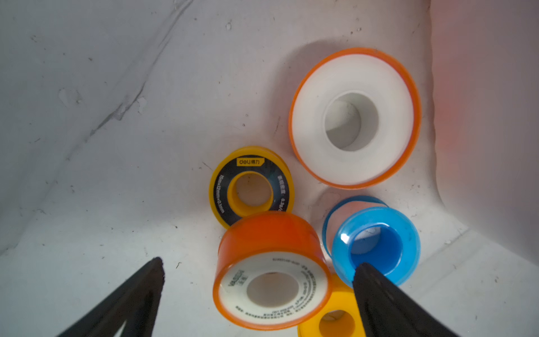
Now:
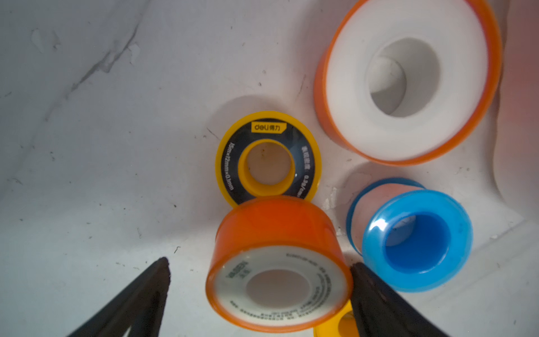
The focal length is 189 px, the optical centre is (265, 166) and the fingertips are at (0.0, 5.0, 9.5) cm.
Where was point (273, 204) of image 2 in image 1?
[263, 218]
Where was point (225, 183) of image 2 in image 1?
[217, 207]
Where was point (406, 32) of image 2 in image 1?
[350, 89]
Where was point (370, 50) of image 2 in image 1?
[324, 102]
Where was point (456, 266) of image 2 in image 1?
[409, 269]
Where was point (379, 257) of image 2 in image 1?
[347, 262]
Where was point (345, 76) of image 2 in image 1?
[307, 121]
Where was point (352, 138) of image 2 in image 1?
[314, 169]
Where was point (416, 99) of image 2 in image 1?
[365, 135]
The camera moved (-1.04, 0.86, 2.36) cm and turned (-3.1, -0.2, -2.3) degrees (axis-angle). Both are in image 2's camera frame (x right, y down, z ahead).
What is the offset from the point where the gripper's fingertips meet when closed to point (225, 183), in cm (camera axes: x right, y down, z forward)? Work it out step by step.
Same point in image 1: (217, 207)
Lens distortion: small, but non-square pixels can throw off triangulation
Estimated depth: about 9.9 cm
Right of the camera = (x - centre x) * depth / focal length = (225 - 265) * 9.9 / 189 = -2.1 cm
Down from the camera = (y - centre y) * depth / focal length = (183 - 166) * 9.9 / 189 = 0.9 cm
Offset = (right, down, depth) - fingertips = (-2.1, 0.9, 9.9) - (0.0, 5.0, 9.5) = (-2.1, -4.1, 0.4) cm
Between the fingers? no
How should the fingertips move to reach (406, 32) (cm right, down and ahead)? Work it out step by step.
Same point in image 1: (350, 89)
Lens distortion: small
Without the rotation = (350, 89) rotated by (3.1, 0.2, 2.3) degrees = (356, 80)
Disparity in x = 356 - 406 = -50 px
Pixels from centre = 356 - 265 = 91 px
Depth = (focal length * move right - pixels from centre * move ahead) / disparity = (189 * (-1.04) - 91 * 2.36) / (-50) = (-196.56 - 214.76) / (-50) = -411.32 / (-50) = 8.2 cm
Right of the camera: about 6.2 cm
Down from the camera: about -5.4 cm
Offset = (right, down, depth) - fingertips = (6.2, -5.4, 8.2) - (0.0, 5.0, 9.5) = (6.2, -10.4, -1.3) cm
Between the fingers? no
